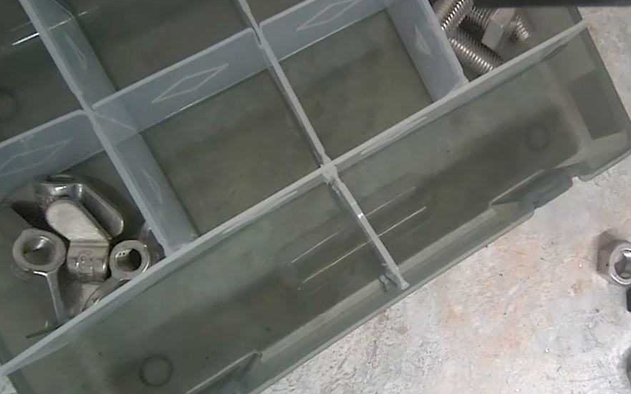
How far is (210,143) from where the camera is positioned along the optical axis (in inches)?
10.81

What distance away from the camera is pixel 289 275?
270mm

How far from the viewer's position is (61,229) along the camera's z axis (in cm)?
25.4

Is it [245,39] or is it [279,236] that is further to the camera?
[279,236]

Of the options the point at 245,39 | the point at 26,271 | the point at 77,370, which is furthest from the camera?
the point at 77,370

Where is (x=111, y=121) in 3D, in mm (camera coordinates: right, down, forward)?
(-83, -30, 237)

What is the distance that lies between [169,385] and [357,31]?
7.86 inches

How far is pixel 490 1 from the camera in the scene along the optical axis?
0.193 meters

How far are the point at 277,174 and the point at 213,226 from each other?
41 mm

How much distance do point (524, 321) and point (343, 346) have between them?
107mm

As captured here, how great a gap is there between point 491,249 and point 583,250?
0.197ft

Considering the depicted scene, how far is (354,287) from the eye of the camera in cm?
26.9

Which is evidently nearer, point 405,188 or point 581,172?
point 581,172

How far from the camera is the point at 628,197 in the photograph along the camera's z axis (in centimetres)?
26.9

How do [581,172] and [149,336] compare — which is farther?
[149,336]

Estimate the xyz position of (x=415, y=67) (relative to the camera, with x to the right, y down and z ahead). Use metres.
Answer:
(0.058, -0.069, 0.272)

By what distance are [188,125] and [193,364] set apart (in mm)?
115

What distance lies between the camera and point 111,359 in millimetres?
270

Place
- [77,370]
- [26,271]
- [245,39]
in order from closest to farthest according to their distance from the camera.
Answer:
[245,39]
[26,271]
[77,370]

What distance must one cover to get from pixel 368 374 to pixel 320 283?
55mm

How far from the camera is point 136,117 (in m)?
0.254

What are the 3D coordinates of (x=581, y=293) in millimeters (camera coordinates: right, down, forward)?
(163, 57, 266)

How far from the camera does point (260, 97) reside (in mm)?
275
